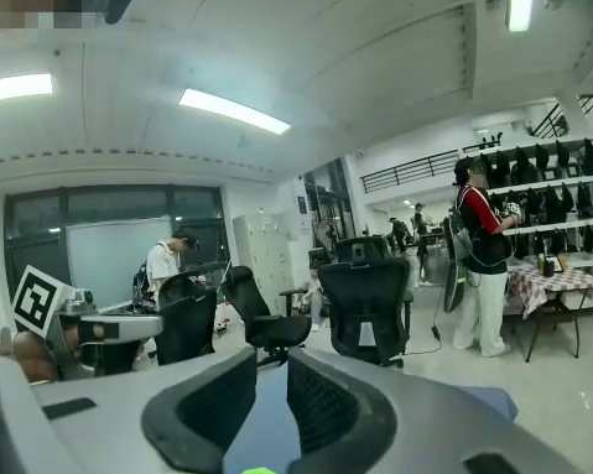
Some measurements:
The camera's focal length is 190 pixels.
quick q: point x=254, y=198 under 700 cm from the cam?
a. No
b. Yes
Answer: b.
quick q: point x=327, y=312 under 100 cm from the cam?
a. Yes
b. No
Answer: b.
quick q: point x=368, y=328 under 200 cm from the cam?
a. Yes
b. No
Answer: a.
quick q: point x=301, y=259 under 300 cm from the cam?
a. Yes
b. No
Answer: b.
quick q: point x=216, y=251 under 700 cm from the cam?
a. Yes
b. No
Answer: a.
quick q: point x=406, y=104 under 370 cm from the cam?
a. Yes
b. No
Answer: a.
